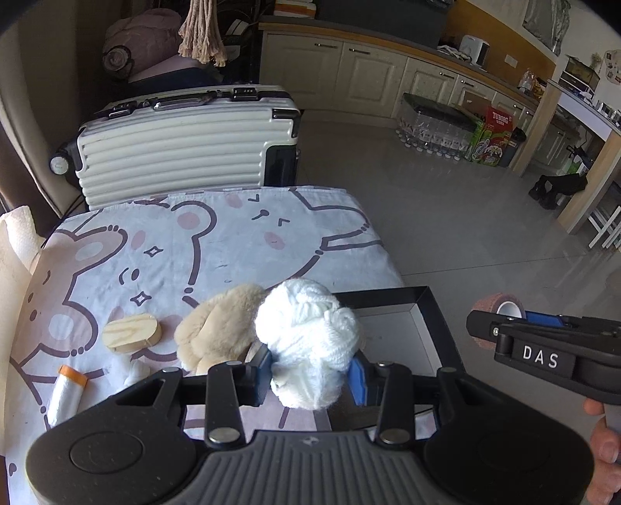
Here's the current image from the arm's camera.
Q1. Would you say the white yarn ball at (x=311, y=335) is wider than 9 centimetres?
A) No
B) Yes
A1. A

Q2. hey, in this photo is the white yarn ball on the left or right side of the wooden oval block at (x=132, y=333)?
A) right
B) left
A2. A

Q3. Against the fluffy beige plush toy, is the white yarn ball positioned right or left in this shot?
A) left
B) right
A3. B

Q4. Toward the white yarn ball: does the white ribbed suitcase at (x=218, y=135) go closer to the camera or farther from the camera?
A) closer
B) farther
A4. A

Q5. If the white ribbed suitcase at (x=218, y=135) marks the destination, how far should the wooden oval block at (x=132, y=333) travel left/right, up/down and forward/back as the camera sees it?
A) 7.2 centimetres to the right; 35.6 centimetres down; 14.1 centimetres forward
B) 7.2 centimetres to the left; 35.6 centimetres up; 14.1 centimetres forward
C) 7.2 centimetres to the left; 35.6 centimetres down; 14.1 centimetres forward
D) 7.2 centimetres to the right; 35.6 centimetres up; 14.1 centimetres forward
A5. D

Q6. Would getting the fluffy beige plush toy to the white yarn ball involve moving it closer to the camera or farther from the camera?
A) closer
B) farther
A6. A

